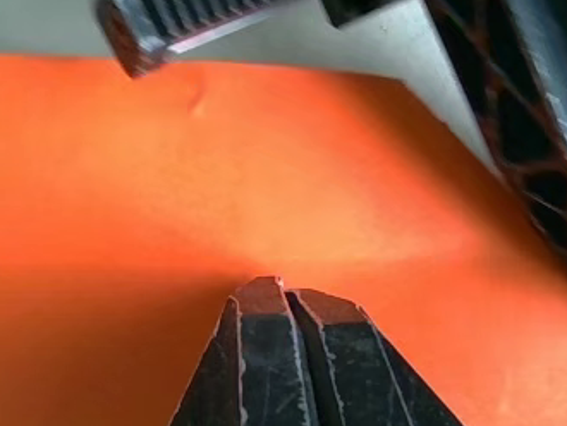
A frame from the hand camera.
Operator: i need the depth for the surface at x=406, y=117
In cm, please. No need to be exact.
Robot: 13
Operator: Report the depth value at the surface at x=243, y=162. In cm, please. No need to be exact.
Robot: 12
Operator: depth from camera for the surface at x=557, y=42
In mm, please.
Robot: 97
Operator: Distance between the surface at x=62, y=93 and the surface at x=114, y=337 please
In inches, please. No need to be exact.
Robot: 2
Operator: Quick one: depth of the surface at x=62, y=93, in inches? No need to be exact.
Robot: 5
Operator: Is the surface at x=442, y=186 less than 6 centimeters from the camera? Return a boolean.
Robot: False
